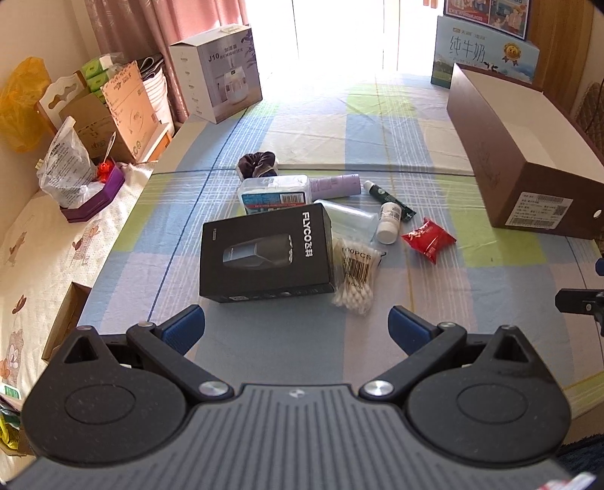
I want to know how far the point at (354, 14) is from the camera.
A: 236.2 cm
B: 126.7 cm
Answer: B: 126.7 cm
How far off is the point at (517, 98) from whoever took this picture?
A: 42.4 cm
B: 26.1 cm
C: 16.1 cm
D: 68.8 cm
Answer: A: 42.4 cm
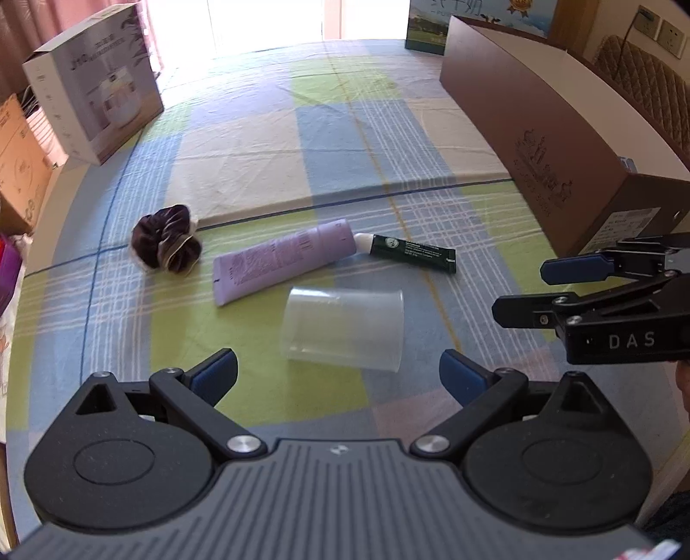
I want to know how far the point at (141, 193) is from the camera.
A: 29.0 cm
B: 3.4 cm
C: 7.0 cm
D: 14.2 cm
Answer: A: 29.0 cm
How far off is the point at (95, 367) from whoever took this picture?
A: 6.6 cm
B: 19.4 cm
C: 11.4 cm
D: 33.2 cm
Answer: B: 19.4 cm
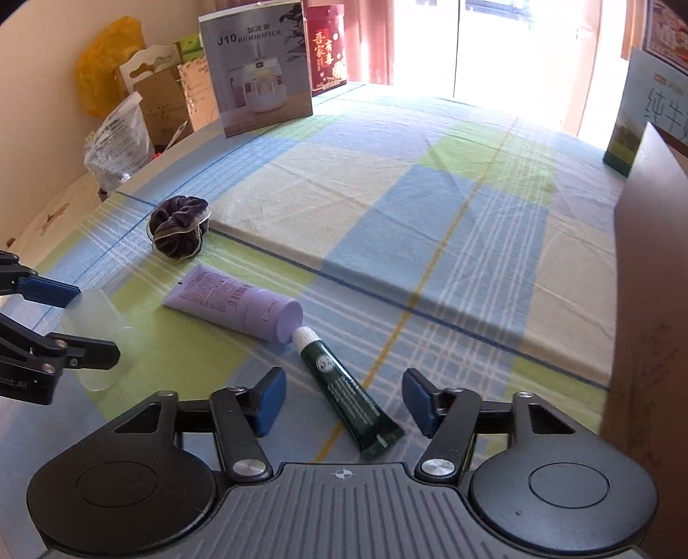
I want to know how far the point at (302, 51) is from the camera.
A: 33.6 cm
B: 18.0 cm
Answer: A: 33.6 cm
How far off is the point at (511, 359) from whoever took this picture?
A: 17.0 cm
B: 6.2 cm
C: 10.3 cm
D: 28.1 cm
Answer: A: 17.0 cm
